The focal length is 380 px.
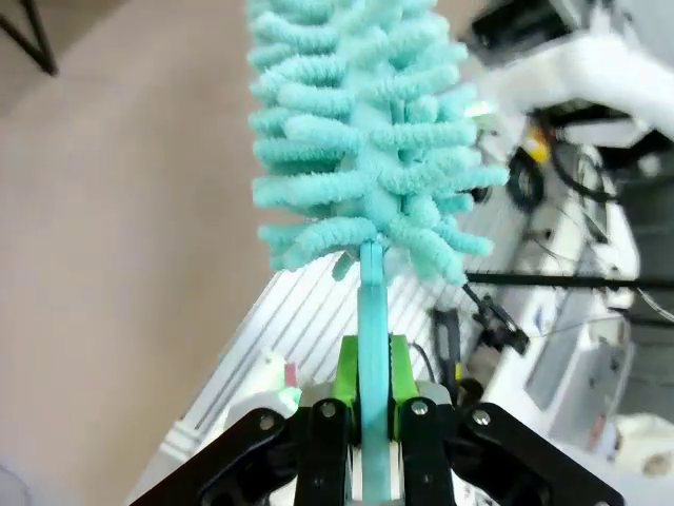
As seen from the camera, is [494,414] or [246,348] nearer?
[494,414]

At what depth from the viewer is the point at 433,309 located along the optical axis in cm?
76.2

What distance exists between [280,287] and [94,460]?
1.293 feet

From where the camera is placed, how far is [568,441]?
72.7cm

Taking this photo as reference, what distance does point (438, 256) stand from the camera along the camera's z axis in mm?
113

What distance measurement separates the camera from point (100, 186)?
365 mm

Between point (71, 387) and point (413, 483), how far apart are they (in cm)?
43.3

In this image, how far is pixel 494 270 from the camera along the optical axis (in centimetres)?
85.5

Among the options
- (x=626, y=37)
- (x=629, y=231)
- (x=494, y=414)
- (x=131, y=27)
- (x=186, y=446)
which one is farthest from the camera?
(x=626, y=37)

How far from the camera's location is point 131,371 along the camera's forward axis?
1.247ft

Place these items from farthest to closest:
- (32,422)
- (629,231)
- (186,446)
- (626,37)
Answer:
(626,37) > (629,231) > (186,446) > (32,422)

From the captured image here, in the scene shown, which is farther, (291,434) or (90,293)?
(90,293)

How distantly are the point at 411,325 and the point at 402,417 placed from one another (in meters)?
0.66

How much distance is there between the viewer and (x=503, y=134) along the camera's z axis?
781 mm

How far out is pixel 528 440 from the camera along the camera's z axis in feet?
0.27

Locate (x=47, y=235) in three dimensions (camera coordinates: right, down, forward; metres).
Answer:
(-0.323, -0.025, 0.335)

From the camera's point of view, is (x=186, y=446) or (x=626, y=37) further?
(x=626, y=37)

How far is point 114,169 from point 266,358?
37.3cm

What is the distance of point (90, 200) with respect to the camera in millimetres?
360

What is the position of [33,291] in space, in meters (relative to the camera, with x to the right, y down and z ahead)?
(-0.341, 0.037, 0.326)

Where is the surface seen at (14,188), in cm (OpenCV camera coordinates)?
(-36.7, -8.0, 31.2)

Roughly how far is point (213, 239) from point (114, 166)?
148 mm

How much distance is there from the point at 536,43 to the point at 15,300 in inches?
84.23
